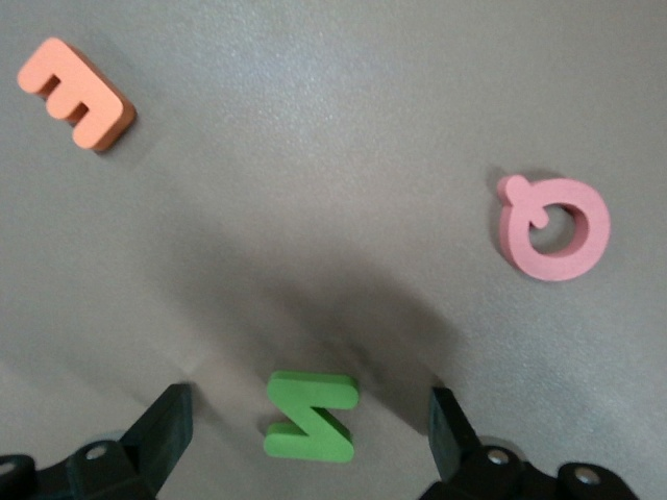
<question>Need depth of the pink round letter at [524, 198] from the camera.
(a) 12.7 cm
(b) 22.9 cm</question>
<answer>(a) 12.7 cm</answer>
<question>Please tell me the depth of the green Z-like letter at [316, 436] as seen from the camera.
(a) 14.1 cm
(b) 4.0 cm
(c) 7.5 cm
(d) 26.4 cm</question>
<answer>(a) 14.1 cm</answer>
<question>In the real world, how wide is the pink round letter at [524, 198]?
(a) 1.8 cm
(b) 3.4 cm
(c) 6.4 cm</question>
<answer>(b) 3.4 cm</answer>
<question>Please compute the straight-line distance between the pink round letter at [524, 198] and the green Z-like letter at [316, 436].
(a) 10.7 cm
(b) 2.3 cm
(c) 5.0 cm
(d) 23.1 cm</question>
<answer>(a) 10.7 cm</answer>
